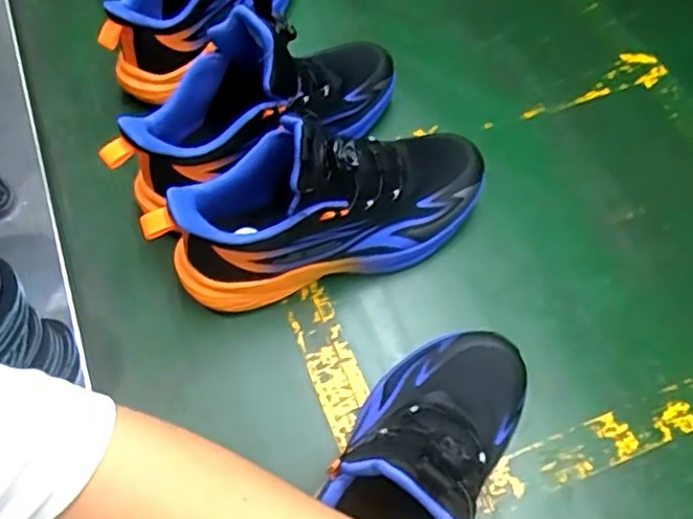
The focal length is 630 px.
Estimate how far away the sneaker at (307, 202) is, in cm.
48.7
